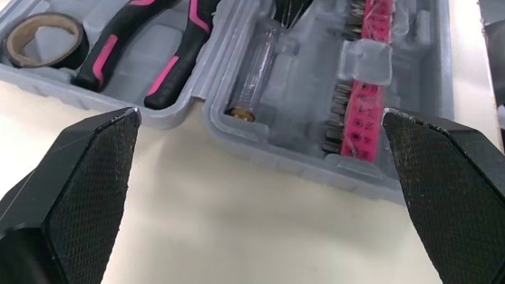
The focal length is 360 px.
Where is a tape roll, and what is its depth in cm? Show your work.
Position in the image: (22, 34)
Endpoints: (5, 38), (87, 41)
Size in the image = sqrt((87 - 5)**2 + (41 - 38)**2) = 82 px
Physical size ~ 4.4 cm
Depth = focal length * physical size / size in the image = 360 * 4.4 / 82 = 19.3 cm
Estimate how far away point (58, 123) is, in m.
0.18
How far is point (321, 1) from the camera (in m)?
0.23
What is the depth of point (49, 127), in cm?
17.7
